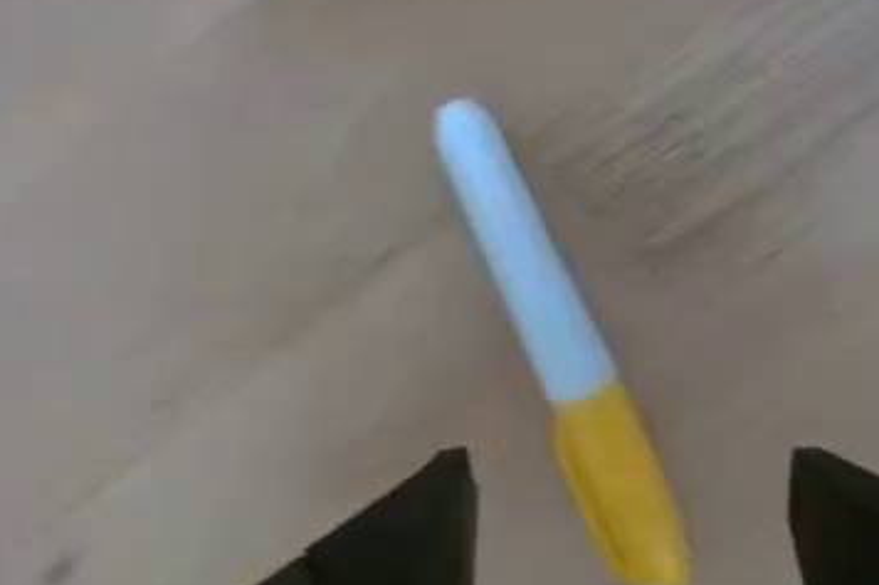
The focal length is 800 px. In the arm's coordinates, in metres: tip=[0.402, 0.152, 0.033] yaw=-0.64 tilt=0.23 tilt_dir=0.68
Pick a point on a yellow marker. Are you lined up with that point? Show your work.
Yellow marker: at (559, 349)
Spot straight below the gripper: (606, 438)
Offset right in the image: about -0.007 m
Offset up in the image: about 0.015 m
Image right, in the arm's axes = (cos(yaw), sin(yaw)) = (cos(-0.64), sin(-0.64)) = (0.802, -0.597)
Image up, in the arm's axes = (-sin(yaw), cos(yaw)) = (0.597, 0.802)
Move = offset right * image right + offset up * image up = -0.007 * (0.802, -0.597) + 0.015 * (0.597, 0.802) = (0.003, 0.016) m
New position = tip + move = (0.402, 0.152) + (0.003, 0.016) = (0.405, 0.168) m
Length of the move = sqrt(0.003^2 + 0.016^2) = 0.016 m
Lined up (within 0.02 m)? 0.016 < 0.02, so yes
